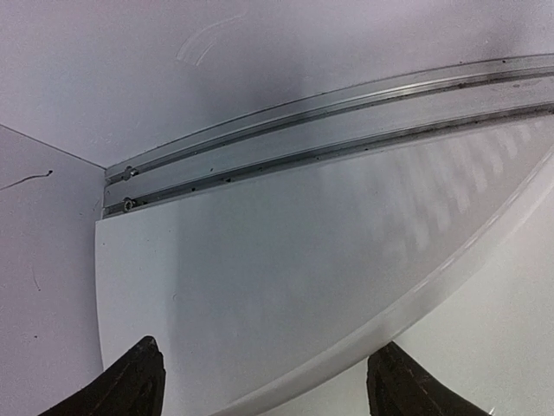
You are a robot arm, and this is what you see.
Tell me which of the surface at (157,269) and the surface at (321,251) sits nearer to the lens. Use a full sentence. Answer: Weighing the surface at (157,269) against the surface at (321,251) for camera distance, the nearer is the surface at (321,251).
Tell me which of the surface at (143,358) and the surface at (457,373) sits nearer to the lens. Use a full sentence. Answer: Weighing the surface at (143,358) against the surface at (457,373) for camera distance, the nearer is the surface at (143,358).
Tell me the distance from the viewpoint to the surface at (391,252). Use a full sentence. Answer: Measured from the camera, the surface at (391,252) is 14.1 cm away.
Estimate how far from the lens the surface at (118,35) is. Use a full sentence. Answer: Measured from the camera, the surface at (118,35) is 12.2 cm away.
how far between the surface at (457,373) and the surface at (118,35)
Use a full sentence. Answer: The vector from the surface at (457,373) to the surface at (118,35) has a length of 24.6 cm.
